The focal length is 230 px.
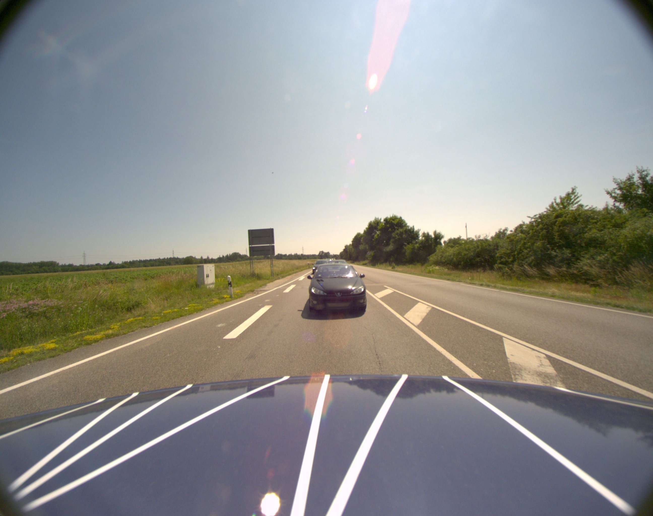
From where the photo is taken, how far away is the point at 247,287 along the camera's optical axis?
1461 centimetres

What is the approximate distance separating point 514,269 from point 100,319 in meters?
20.0

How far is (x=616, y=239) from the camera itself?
10.5 meters

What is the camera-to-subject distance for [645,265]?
31.2ft

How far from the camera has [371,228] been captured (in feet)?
176

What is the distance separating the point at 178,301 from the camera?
956 centimetres

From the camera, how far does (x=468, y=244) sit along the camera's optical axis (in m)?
20.6

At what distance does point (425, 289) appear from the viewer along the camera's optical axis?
37.3 feet

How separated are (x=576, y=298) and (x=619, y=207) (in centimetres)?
1098

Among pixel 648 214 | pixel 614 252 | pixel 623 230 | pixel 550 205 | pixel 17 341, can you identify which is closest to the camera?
pixel 17 341

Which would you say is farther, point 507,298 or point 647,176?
point 647,176

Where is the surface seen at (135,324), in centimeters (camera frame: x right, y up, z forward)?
(-546, -181, 650)

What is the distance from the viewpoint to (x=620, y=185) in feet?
45.3

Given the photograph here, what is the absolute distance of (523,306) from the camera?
7.19 metres

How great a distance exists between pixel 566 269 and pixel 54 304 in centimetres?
2224

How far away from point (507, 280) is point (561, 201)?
13.4 metres

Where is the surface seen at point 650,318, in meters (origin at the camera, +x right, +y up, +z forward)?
(7.88, -1.41, 5.60)

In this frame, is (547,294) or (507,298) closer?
(507,298)

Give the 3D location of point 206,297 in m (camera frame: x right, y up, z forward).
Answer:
(-5.71, -1.71, 10.77)

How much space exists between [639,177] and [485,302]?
15071 millimetres

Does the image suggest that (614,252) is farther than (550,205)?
No

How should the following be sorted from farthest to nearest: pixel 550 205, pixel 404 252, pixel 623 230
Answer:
pixel 404 252, pixel 550 205, pixel 623 230

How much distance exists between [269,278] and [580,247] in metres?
19.3
